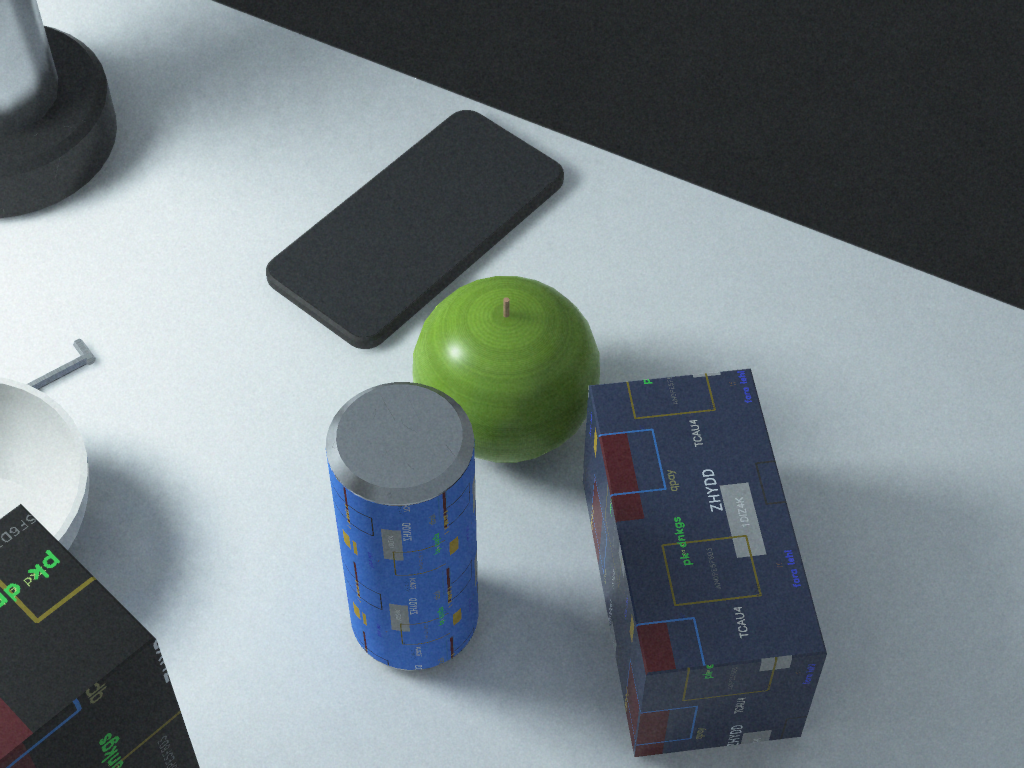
depth of the spot at pixel (364, 314)
Answer: Approx. 814 mm
depth of the spot at pixel (37, 156)
Answer: Approx. 837 mm
depth of the box near (698, 564)
Answer: Approx. 661 mm
depth of the hex key near (66, 367)
Answer: Approx. 800 mm
depth of the can near (406, 522)
Answer: Approx. 618 mm
